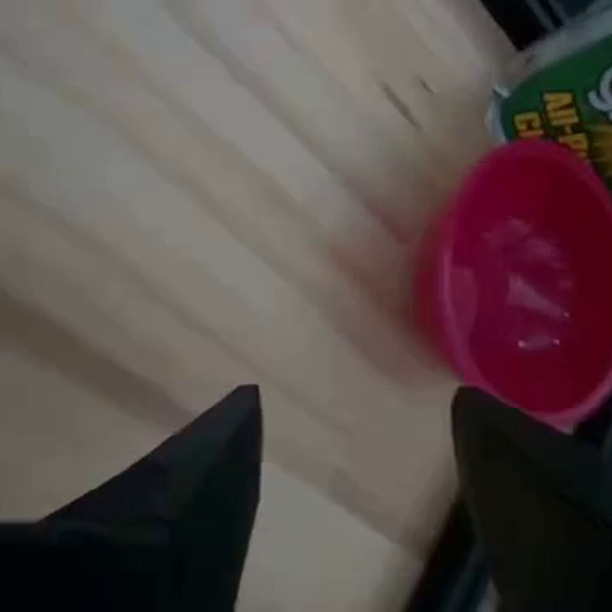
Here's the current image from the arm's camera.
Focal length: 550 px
| the pink bowl at (531, 303) ahead of fingertips along the gripper's pointing direction | 13.7 centimeters |
| left or right from the fingertips to the pink bowl at (531, 303) | right |
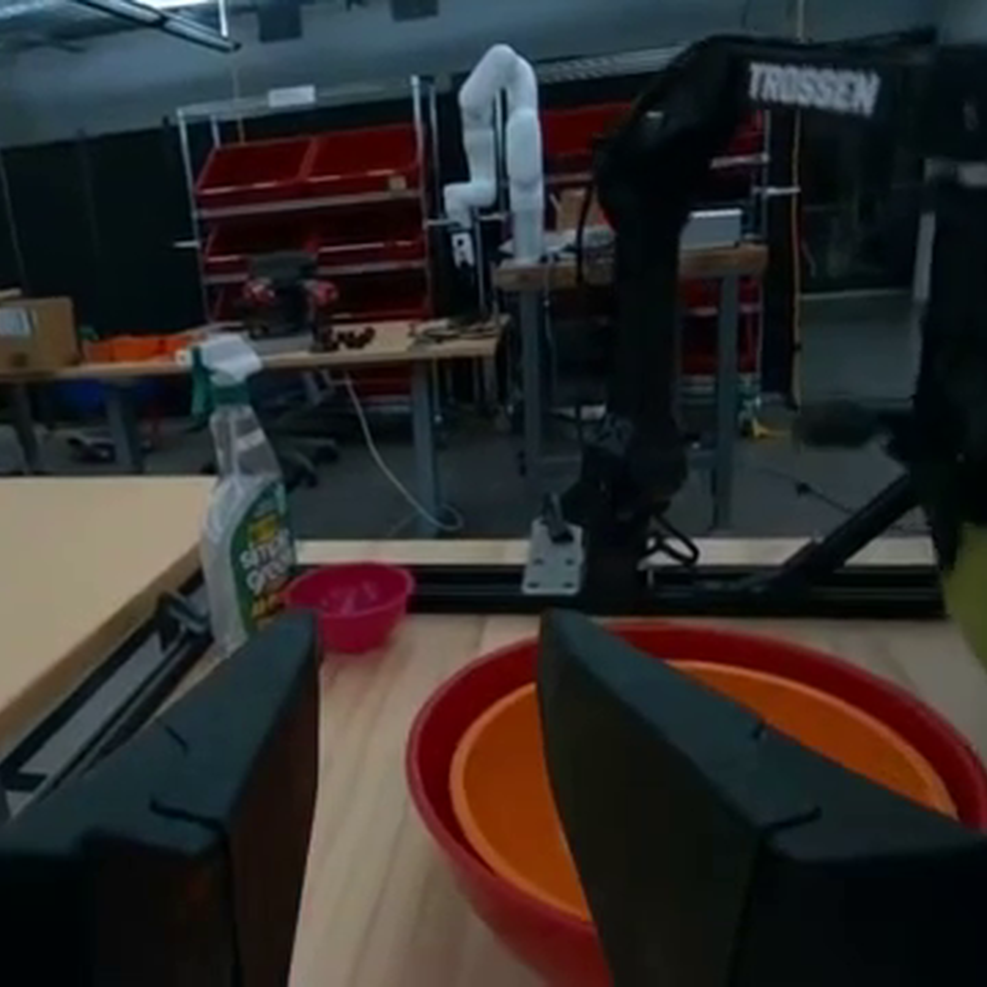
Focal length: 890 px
| the red bowl at (464, 859) ahead of fingertips along the gripper's pointing direction | 20.1 centimeters |
| left or right from the fingertips to the red bowl at (464, 859) | right |
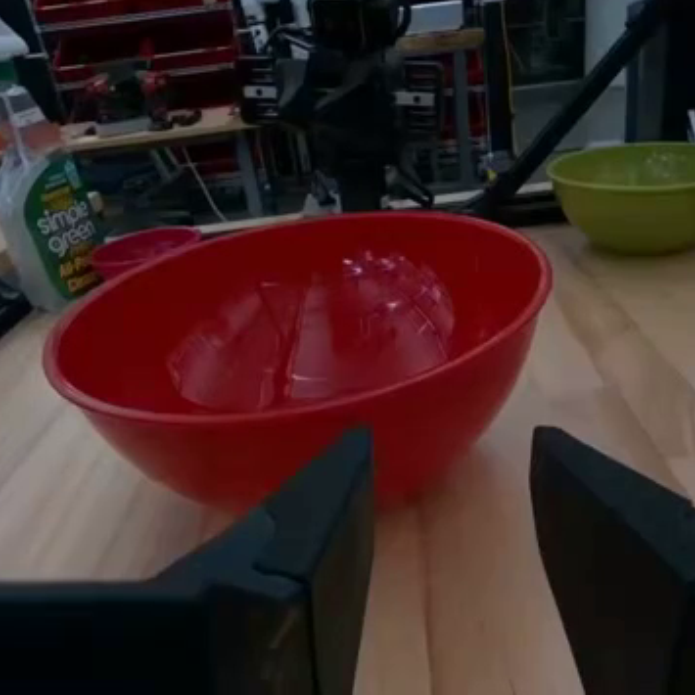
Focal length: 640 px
| the red bowl at (300, 343) ahead of fingertips along the gripper's pointing direction | 27.8 centimeters |
| left or right from the fingertips to the red bowl at (300, 343) | left |
